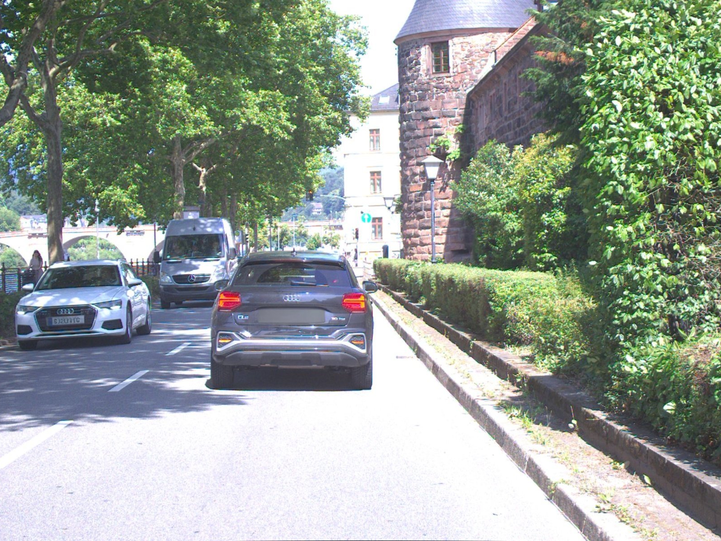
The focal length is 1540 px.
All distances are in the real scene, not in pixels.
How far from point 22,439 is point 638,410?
16.4 ft

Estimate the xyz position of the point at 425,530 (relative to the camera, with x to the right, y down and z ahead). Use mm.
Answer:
(353, 1395, 8357)

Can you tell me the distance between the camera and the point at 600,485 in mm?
9093

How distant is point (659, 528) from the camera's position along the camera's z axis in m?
7.63

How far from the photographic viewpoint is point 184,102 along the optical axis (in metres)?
68.7

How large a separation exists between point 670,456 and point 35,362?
1485 cm

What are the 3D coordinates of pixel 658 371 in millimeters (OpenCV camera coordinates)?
(1849, 625, 9597)

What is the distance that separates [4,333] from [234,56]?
933 inches

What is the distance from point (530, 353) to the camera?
17.3m

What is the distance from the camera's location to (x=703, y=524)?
7.70 meters

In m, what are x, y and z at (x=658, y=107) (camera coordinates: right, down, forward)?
(2.03, -1.10, 10.51)

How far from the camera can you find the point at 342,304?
16115 millimetres

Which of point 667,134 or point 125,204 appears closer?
point 667,134

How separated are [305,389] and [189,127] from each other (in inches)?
2093

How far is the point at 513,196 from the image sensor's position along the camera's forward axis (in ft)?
156

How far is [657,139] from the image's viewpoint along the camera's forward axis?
10.4 meters

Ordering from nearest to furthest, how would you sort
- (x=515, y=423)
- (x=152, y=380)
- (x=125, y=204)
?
(x=515, y=423), (x=152, y=380), (x=125, y=204)

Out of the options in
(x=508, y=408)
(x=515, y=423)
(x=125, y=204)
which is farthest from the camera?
(x=125, y=204)

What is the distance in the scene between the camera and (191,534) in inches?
325

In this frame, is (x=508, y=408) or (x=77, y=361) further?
(x=77, y=361)

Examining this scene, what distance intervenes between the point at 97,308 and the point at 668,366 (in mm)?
17660

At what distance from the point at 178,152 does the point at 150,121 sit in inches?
93.7
